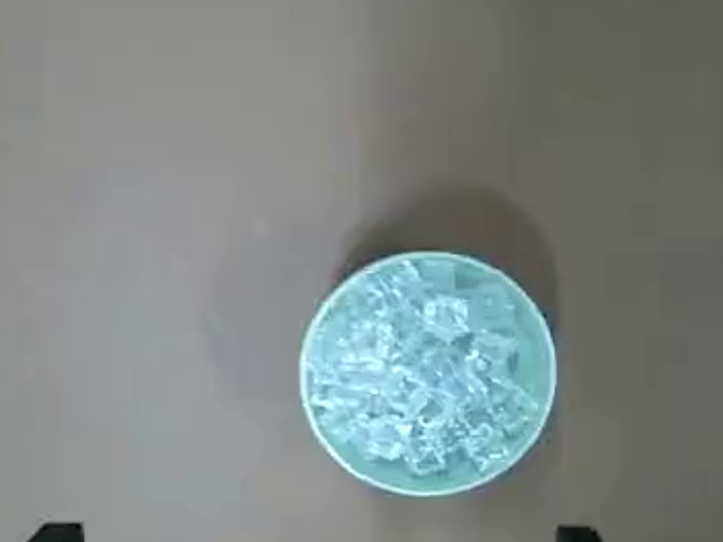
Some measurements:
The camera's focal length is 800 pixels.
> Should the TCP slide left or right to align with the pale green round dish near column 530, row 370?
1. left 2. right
2.
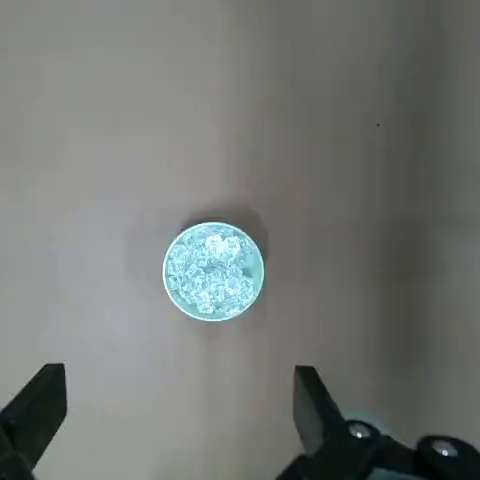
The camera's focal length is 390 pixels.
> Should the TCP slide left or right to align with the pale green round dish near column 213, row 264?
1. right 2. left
1.
